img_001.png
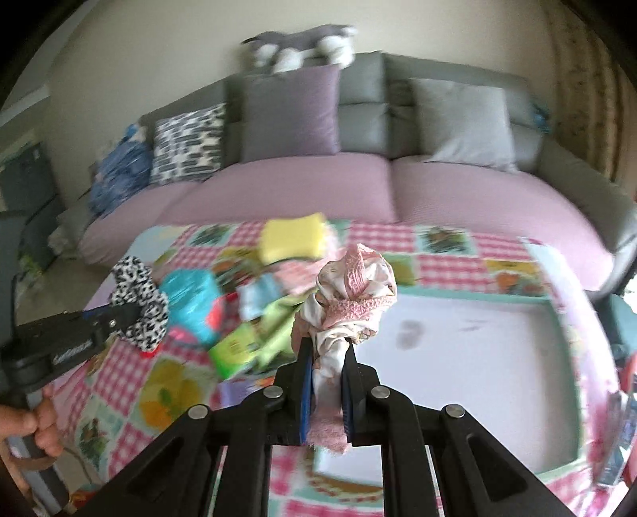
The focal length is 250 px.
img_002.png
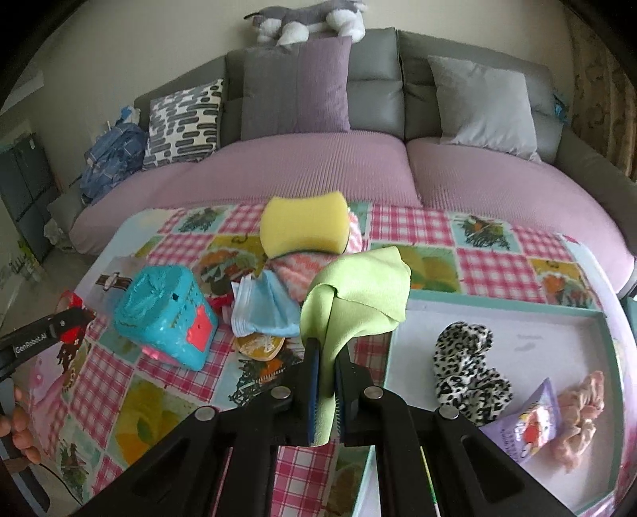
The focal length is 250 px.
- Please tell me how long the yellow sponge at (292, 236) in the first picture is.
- Best guess, 0.106 metres.
